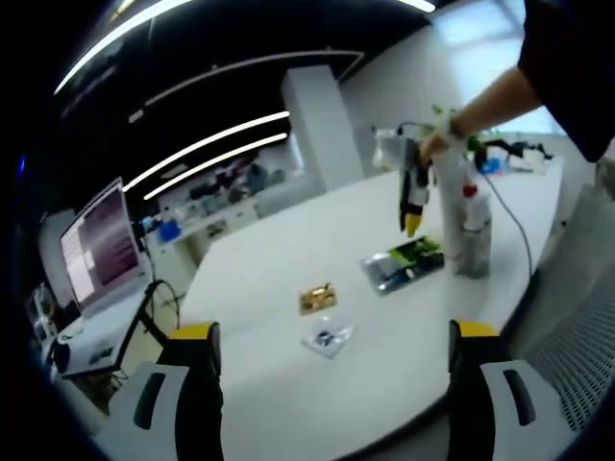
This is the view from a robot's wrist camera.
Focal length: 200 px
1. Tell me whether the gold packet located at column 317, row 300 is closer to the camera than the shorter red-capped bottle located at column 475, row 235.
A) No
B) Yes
A)
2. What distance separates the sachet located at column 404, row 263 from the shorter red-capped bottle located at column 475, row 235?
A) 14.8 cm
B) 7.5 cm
A)
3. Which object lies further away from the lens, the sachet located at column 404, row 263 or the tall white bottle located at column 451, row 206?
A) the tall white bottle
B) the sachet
B)
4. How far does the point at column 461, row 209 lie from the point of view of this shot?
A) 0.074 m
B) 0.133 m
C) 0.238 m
C)
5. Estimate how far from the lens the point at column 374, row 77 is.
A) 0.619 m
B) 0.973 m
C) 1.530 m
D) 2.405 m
D)
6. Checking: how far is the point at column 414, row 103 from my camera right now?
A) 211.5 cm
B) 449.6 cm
A)
